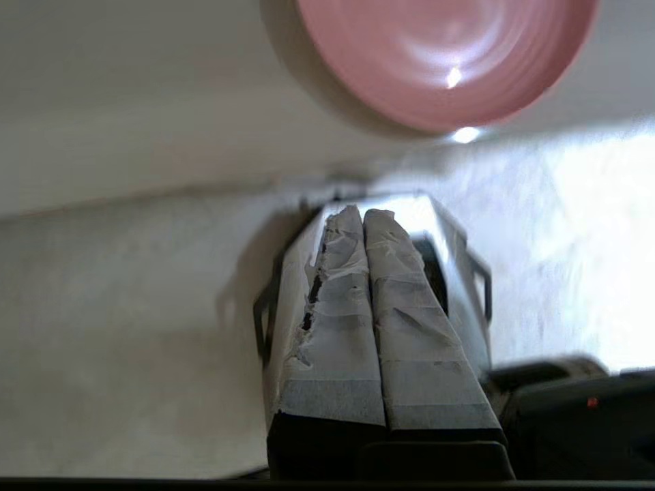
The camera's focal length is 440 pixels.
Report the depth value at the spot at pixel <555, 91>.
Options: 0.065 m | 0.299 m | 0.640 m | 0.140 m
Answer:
0.299 m
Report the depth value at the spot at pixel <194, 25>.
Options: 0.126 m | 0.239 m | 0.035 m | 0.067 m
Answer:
0.239 m
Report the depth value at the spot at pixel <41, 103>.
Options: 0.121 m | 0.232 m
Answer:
0.232 m
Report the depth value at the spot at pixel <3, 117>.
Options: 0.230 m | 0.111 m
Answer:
0.230 m
